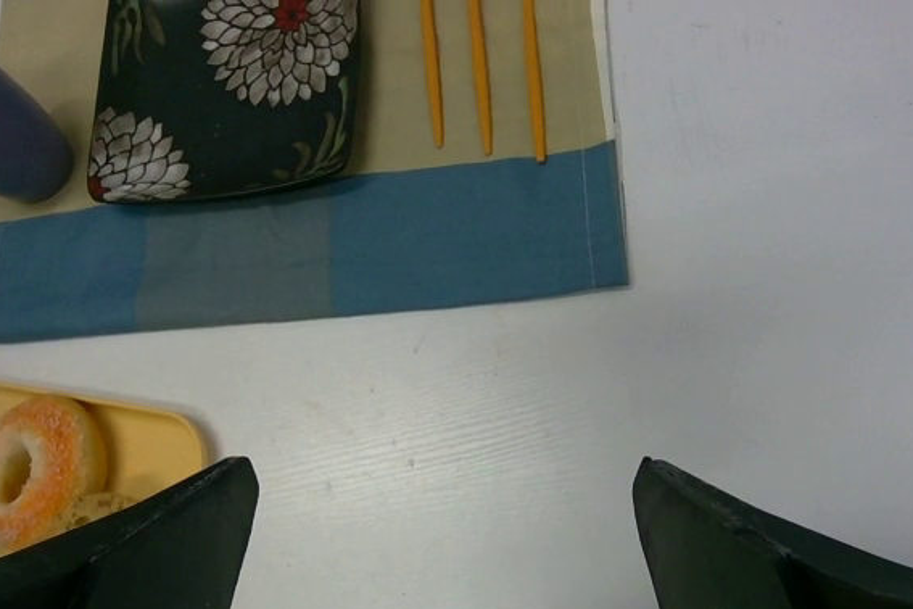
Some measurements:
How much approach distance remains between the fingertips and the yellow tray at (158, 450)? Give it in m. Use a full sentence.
The axial distance from the jaws to the yellow tray at (158, 450) is 0.15 m.
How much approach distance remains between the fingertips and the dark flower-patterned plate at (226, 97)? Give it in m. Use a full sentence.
The axial distance from the jaws to the dark flower-patterned plate at (226, 97) is 0.35 m.
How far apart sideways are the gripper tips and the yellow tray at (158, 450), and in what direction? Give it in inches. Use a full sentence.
The TCP must translate sideways to align with the yellow tray at (158, 450), by 7 in left.
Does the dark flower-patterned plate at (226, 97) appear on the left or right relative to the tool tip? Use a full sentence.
Measured against the claw, the dark flower-patterned plate at (226, 97) lies left.
